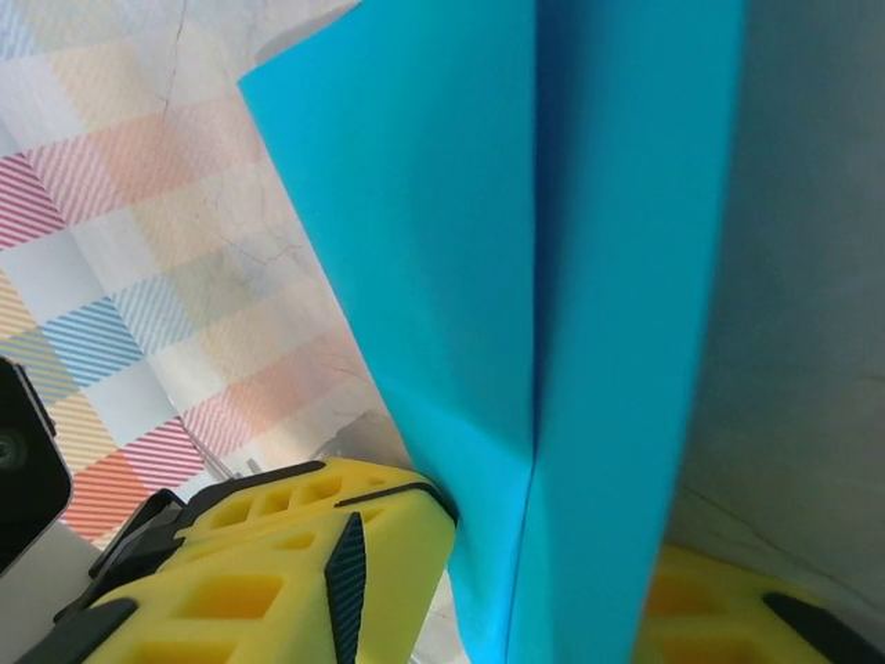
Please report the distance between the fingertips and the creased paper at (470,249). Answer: My estimate: 0.051 m.
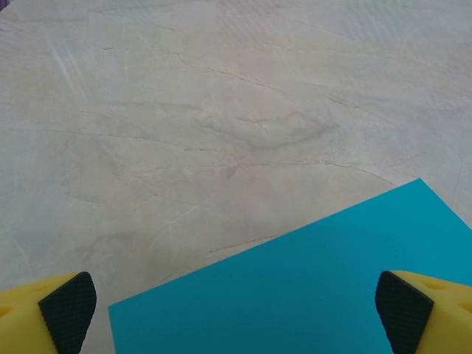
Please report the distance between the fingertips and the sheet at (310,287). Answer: My estimate: 0.063 m.
